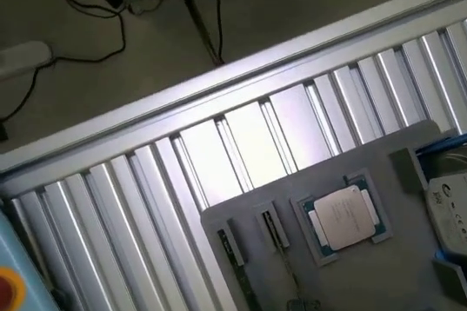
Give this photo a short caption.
Computer parts on a slatted metal bench
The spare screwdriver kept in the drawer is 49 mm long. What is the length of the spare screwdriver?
The spare screwdriver is 49 mm long.
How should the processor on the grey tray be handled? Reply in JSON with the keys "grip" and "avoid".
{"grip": "hold it gently by opposite edges and lift straight up", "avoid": "touching the contacts on the underside or squeezing hard"}
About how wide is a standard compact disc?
About 12 cm
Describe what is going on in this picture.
A grey tray holding a square chip and other parts sits on a shiny metal surface with long parallel grooves. Part of a light blue object with a yellow and red round piece shows at the left edge. Dark cables lie on the floor beyond the bench.
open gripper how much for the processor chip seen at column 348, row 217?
A grasp on the processor chip seen at column 348, row 217 requires a jaw opening of about 3.8 cm.
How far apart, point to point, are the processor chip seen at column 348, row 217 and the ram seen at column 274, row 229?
The vector from the processor chip seen at column 348, row 217 to the ram seen at column 274, row 229 has a length of 5.8 cm.
